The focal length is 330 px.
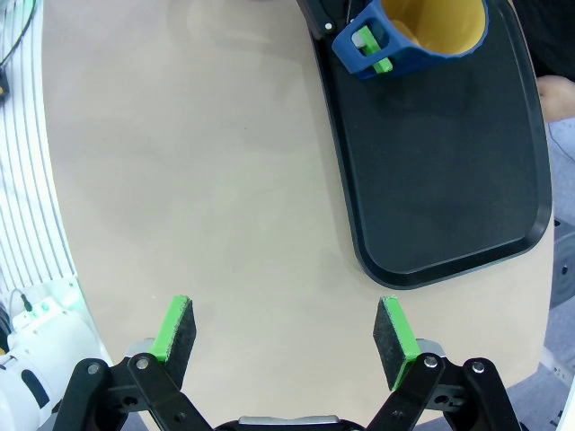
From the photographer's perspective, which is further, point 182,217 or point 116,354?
point 116,354

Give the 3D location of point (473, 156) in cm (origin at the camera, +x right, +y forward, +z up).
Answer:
(20.0, 30.7, 7.3)

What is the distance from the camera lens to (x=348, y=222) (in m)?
0.321

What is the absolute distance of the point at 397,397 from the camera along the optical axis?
0.075m

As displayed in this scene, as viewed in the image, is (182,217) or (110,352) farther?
(110,352)

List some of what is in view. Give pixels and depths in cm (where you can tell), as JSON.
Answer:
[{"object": "tray", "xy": [440, 198], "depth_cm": 31.5}, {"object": "mug", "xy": [422, 37]}]

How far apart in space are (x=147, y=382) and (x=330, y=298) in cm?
27.4

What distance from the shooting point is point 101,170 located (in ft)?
1.005

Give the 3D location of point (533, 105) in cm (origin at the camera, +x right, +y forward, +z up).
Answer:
(29.4, 29.3, 14.2)

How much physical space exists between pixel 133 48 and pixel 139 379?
0.332 meters

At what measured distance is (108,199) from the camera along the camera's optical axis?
0.312 metres

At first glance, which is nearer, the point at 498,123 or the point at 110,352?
the point at 498,123

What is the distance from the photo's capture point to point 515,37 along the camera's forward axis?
27.5 cm

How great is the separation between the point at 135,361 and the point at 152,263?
26.0 cm

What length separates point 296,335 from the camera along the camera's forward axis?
344 millimetres

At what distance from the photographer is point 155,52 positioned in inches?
11.22

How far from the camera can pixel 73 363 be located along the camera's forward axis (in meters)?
0.404

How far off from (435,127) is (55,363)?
0.595 metres
